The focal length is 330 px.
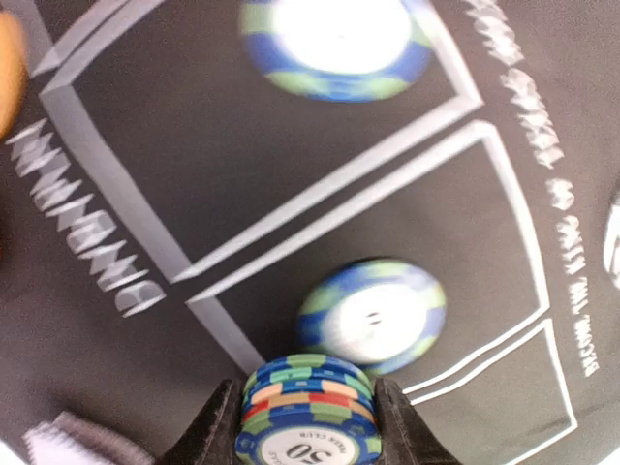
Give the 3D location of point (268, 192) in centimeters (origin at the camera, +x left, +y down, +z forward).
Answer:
(1.0, -0.9, 8.4)

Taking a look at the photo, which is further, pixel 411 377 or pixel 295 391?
pixel 411 377

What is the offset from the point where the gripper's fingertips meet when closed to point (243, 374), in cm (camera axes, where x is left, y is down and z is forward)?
(2.2, -0.3, 0.8)

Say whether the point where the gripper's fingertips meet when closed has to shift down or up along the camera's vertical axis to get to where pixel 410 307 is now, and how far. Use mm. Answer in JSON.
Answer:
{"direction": "up", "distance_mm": 28}

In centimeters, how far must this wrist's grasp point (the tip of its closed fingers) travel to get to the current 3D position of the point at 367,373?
2.1

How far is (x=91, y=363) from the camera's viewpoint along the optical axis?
103mm

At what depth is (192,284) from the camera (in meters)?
0.092

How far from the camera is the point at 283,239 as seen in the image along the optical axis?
0.287ft

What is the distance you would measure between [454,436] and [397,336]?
70 mm

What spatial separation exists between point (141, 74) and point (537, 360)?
16.7 centimetres

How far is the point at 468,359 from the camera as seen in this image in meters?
0.101

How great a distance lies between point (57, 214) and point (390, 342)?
0.372 feet

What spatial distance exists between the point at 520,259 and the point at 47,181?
0.152m

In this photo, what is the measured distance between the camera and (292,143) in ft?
0.262

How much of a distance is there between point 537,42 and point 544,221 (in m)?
0.055

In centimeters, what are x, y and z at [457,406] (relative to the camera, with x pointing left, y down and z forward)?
(-5.9, 7.0, 10.8)

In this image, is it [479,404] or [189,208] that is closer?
[189,208]

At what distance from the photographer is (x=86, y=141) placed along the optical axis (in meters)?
0.079

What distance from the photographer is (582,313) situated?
0.097 meters

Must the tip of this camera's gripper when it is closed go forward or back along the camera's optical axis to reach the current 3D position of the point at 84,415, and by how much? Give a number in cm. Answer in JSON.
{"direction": "forward", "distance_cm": 2.1}

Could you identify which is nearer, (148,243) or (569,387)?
(148,243)

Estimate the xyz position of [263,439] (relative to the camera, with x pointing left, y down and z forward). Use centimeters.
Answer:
(1.1, 5.1, 6.9)

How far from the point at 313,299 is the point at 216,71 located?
6.7 centimetres

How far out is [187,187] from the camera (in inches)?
3.27

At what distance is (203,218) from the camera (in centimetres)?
8.6
